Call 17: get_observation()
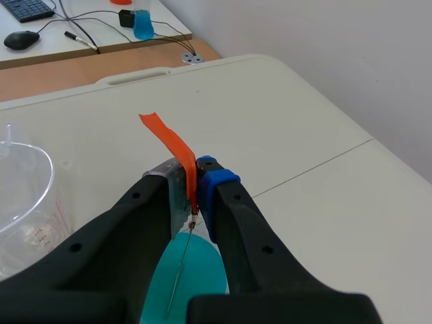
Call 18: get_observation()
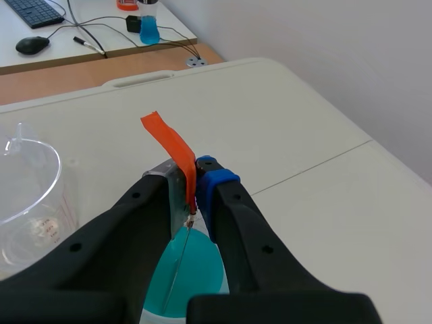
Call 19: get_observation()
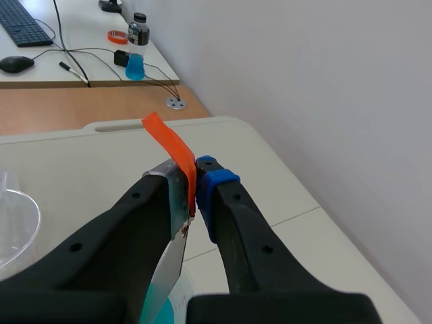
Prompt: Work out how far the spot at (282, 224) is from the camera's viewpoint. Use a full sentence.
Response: From the viewpoint of this photo, the spot at (282, 224) is 42.0 centimetres away.

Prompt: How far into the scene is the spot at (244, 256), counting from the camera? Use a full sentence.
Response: The distance from the camera to the spot at (244, 256) comes out to 6.5 centimetres.

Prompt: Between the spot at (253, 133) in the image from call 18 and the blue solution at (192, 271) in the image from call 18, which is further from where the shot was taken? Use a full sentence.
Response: Of the blue solution at (192, 271) in the image from call 18 and the spot at (253, 133) in the image from call 18, the more distant from the viewpoint is the spot at (253, 133) in the image from call 18.

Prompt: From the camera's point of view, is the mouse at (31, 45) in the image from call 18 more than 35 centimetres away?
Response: yes

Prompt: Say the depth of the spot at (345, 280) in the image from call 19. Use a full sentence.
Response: The spot at (345, 280) in the image from call 19 is at a depth of 37.9 centimetres.

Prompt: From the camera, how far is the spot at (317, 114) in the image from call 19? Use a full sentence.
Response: The spot at (317, 114) in the image from call 19 lies at roughly 60.9 centimetres from the camera.

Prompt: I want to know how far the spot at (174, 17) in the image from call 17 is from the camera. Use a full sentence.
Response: The spot at (174, 17) in the image from call 17 has a depth from the camera of 102.4 centimetres.

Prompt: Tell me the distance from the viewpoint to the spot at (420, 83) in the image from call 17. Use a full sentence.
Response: The z-distance from the camera to the spot at (420, 83) in the image from call 17 is 45.0 centimetres.

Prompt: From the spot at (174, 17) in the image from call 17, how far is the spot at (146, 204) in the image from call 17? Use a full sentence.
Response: A straight line from the spot at (174, 17) in the image from call 17 to the spot at (146, 204) in the image from call 17 would be 110.9 centimetres long.

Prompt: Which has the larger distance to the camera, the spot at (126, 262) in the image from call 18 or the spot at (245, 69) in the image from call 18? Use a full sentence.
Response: Of the spot at (126, 262) in the image from call 18 and the spot at (245, 69) in the image from call 18, the one sitting further away is the spot at (245, 69) in the image from call 18.

